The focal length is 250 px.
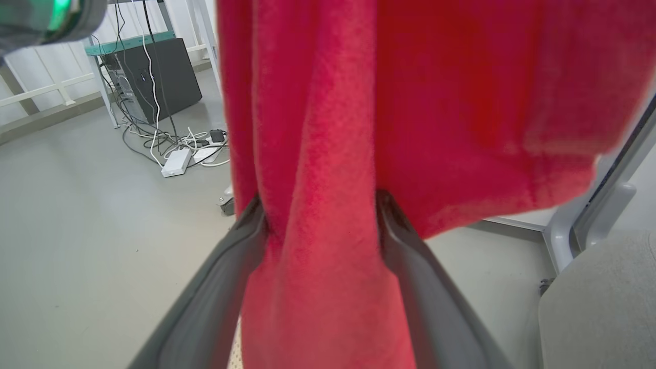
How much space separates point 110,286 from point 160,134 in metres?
1.085

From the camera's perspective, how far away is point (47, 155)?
143.9 centimetres

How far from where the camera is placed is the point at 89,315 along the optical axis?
0.616 metres

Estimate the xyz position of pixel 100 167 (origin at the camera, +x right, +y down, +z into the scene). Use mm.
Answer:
(-1152, -78, 1245)

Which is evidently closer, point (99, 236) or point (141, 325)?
point (141, 325)

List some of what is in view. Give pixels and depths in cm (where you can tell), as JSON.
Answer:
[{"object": "red fabric", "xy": [410, 102]}, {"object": "black box", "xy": [154, 72], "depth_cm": 152.6}, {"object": "power strip", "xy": [176, 161], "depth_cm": 117.8}]

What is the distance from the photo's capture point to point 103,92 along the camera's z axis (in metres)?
1.585

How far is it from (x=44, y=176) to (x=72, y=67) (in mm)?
1366

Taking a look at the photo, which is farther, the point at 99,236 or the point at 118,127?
the point at 118,127

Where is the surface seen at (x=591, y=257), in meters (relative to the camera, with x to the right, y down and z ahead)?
(0.397, 0.110, 0.352)

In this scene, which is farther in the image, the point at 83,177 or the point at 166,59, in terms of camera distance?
the point at 166,59

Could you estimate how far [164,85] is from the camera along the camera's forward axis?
5.659 feet

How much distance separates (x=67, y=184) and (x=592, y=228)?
196.7cm

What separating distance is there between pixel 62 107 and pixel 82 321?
2272 mm

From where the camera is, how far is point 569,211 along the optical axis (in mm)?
579

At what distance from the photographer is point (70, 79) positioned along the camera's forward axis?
199.6cm

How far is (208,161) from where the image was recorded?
3.964 feet

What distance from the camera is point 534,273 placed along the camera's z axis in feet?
2.012
